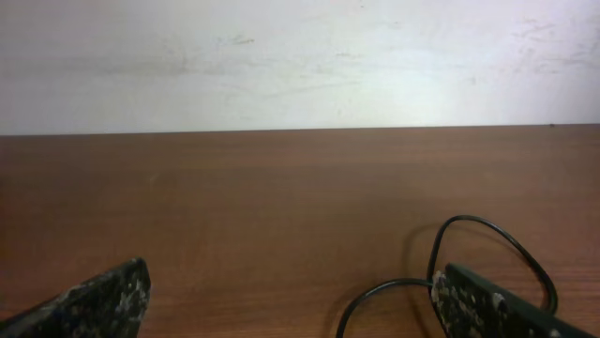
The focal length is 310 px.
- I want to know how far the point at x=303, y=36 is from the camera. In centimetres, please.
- 54.3 cm
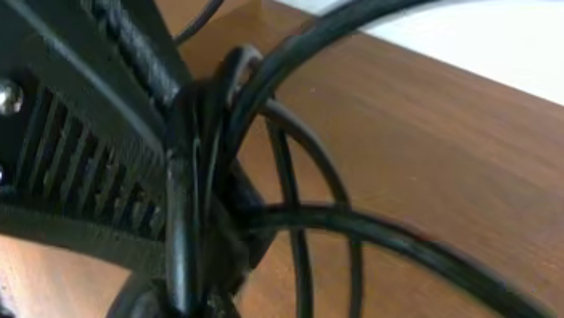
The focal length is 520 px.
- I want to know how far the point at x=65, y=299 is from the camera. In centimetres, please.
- 61.9 cm
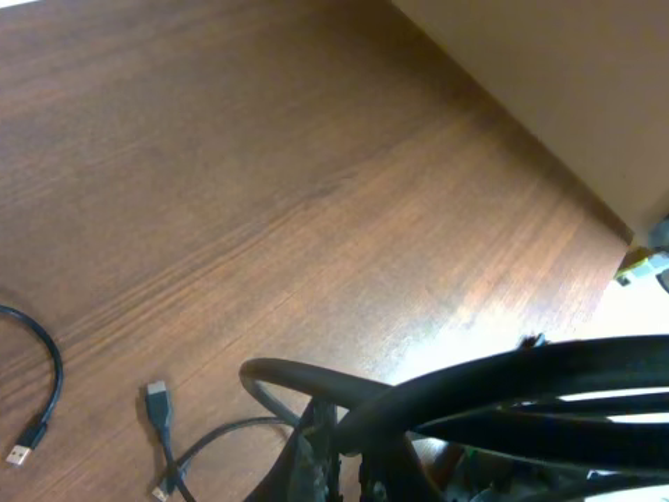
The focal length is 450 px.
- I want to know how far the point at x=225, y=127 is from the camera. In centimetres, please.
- 58.8 cm
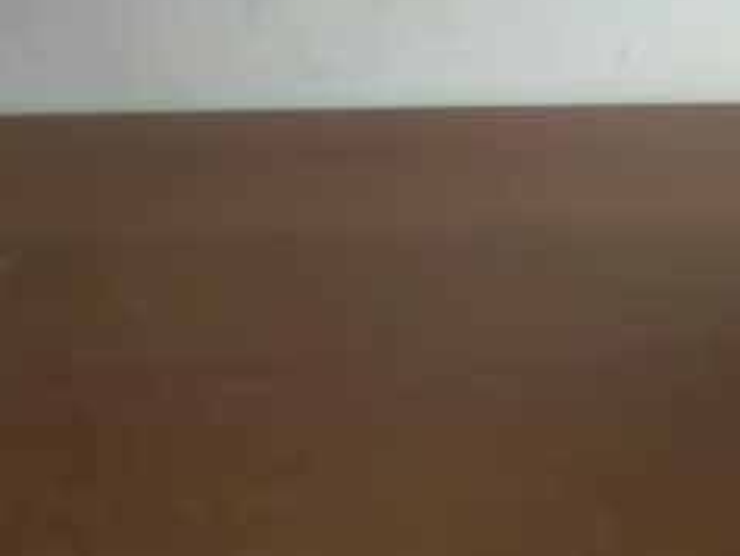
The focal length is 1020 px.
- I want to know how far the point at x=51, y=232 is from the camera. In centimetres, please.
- 50.6 cm
